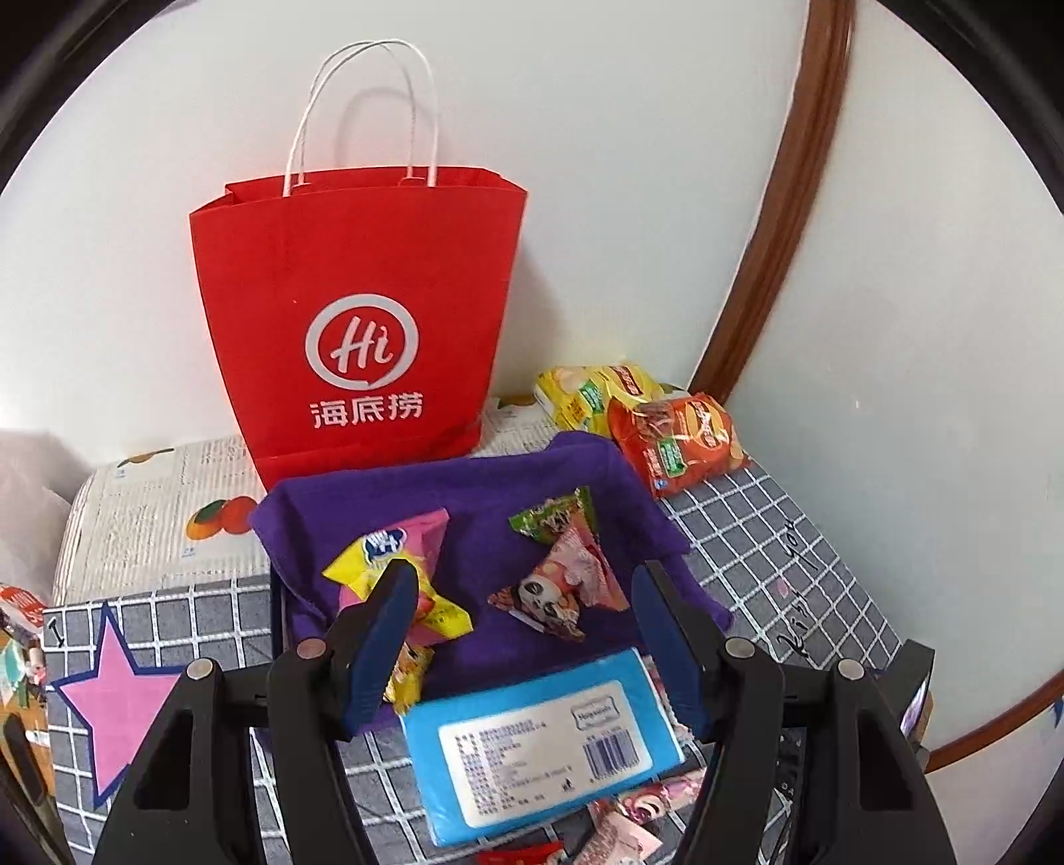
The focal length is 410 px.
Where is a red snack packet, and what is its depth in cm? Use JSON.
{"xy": [681, 442], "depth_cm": 43.1}
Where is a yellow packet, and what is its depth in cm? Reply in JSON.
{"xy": [574, 394], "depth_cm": 46.3}
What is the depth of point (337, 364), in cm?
27.6
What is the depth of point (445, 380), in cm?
32.9
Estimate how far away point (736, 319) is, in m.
0.587
